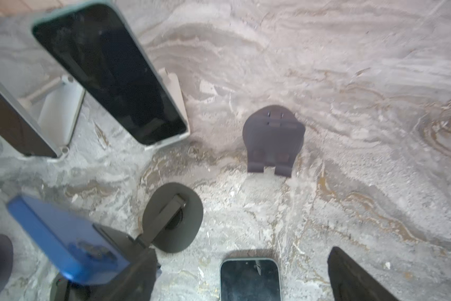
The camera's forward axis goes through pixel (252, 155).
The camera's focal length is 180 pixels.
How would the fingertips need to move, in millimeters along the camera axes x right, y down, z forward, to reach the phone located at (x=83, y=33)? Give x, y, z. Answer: -131, -146, 54
